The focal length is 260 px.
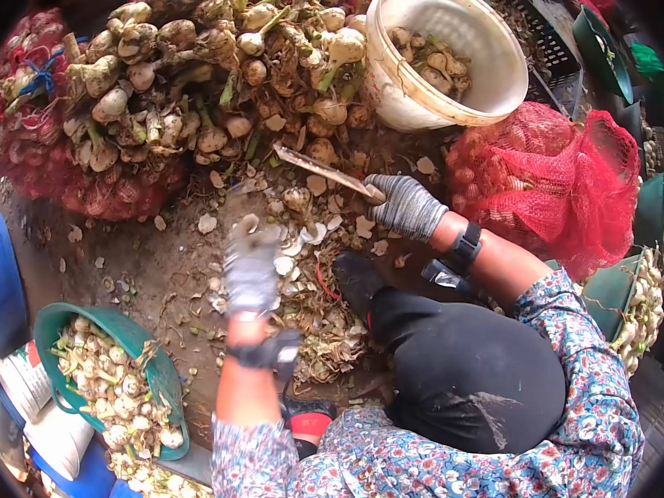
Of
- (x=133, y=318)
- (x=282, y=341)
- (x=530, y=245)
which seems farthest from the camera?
(x=133, y=318)

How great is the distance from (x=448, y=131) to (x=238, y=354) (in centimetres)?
58.6

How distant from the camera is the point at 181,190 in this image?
1.478 feet

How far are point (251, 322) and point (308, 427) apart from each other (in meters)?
0.393

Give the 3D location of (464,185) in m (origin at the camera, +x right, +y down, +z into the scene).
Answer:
(0.218, -0.105, 0.371)

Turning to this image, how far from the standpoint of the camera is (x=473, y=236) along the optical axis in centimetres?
28.6

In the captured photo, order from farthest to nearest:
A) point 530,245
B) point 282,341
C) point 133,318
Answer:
point 133,318, point 530,245, point 282,341

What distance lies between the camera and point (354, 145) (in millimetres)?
486

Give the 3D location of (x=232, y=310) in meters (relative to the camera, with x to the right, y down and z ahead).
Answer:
(-0.124, 0.077, 0.296)

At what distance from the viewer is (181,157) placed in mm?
393

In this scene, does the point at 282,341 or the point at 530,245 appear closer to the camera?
the point at 282,341

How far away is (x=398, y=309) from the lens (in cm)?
36.3

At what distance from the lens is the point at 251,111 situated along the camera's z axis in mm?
393

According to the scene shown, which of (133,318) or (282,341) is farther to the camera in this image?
(133,318)

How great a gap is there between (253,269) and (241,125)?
0.826 feet

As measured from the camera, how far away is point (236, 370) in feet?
0.895

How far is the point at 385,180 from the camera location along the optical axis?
329 millimetres

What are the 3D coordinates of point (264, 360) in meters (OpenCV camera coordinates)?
(-0.085, 0.142, 0.296)

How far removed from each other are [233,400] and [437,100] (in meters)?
0.451

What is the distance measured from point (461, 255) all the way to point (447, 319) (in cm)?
9.7

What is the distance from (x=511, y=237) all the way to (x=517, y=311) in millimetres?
182

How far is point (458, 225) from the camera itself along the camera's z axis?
0.987ft
